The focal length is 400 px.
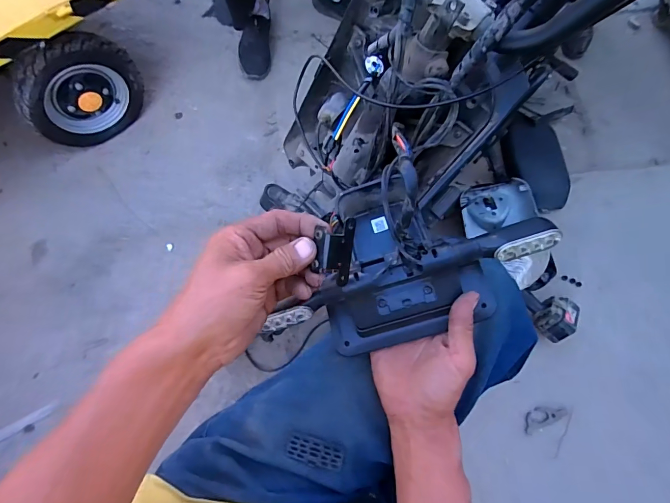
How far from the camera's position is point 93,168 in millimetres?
1160

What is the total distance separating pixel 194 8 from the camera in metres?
1.336

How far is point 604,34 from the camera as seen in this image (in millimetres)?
1262

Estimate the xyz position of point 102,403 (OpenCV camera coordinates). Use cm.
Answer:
(-16.2, 10.6, 27.6)

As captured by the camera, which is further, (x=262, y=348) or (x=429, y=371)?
(x=262, y=348)

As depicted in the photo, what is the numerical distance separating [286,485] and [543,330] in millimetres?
821

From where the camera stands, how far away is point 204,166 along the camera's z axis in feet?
3.888

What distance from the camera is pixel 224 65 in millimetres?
1278

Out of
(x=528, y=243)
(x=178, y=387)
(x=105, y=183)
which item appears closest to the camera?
(x=178, y=387)

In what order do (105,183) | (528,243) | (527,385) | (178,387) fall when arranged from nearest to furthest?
(178,387), (528,243), (527,385), (105,183)

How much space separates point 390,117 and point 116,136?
107.0 centimetres

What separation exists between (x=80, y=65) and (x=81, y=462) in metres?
1.068

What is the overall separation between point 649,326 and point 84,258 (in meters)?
1.527

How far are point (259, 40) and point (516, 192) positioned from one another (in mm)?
892

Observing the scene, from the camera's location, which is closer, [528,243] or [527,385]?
[528,243]

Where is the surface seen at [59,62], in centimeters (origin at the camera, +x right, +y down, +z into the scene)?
(-67.1, -46.0, 96.7)

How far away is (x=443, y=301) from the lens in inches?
14.25

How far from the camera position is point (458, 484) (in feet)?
1.120

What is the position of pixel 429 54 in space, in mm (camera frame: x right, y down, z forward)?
(90, -188, 377)

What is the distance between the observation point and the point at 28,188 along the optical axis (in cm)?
113.7

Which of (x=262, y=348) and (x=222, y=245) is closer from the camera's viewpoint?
(x=222, y=245)

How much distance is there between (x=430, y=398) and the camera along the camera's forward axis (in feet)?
1.142

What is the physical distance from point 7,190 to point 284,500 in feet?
4.078
